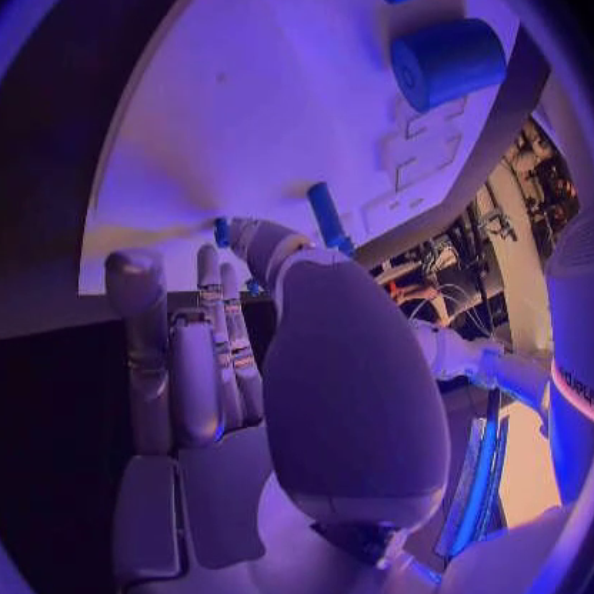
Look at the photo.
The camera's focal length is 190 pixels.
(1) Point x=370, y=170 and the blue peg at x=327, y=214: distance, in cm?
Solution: Around 6.0 centimetres.
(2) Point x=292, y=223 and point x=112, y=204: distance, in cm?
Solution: Around 13.7 centimetres.
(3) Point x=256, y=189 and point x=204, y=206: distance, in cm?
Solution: Around 3.2 centimetres.
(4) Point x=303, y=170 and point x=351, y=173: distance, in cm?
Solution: Around 4.7 centimetres.
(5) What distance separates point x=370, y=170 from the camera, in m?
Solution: Roughly 0.142 metres from the viewpoint.
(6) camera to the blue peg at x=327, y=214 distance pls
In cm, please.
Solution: Estimated at 12.3 centimetres.
